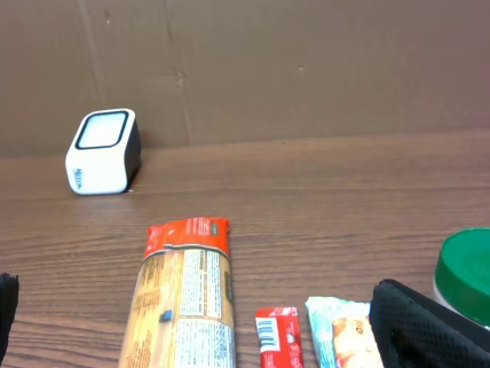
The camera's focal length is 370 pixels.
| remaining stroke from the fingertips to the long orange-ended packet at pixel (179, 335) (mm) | 116 |
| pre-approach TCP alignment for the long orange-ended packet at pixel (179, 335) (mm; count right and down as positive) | [-12, 151] |
